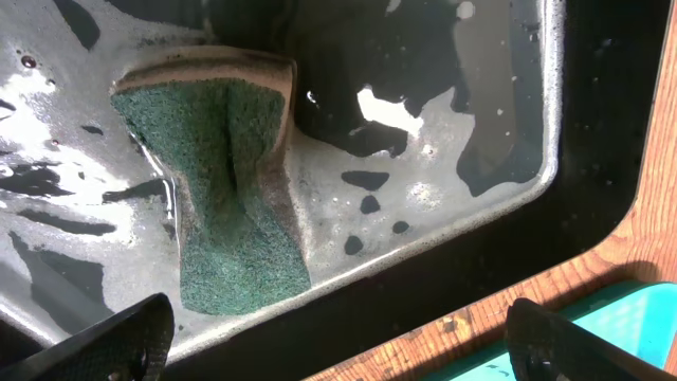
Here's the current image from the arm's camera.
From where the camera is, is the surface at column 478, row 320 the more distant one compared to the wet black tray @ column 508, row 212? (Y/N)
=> Y.
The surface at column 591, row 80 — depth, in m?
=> Roughly 0.136 m from the viewpoint.
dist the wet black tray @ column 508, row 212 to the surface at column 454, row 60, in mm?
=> Best guess: 89 mm.
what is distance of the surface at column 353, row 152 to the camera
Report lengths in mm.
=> Roughly 143 mm from the viewpoint.
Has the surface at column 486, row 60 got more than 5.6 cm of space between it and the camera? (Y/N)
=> Y.
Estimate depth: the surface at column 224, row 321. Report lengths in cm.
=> That's 17.5 cm.
